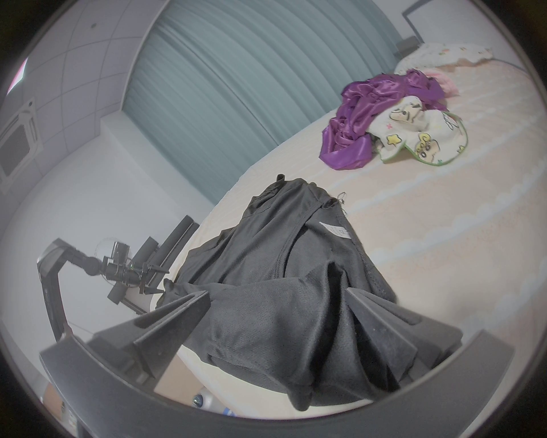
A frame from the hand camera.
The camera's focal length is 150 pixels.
The surface at (250, 301) is how far from the surface at (179, 184)?
[A] 2.66 meters [B] 5.56 meters
A
The surface at (276, 243) is how far from the surface at (147, 206)?
[A] 2.49 meters [B] 8.73 meters [C] 4.66 meters [D] 16.35 meters
A
The surface at (195, 198) is how far from the surface at (363, 136)?
[A] 2.63 meters [B] 5.85 meters [C] 3.92 meters
A
Is the surface at (363, 136) nearer than 0.4 meters to the camera or not?
[A] Yes [B] No
A
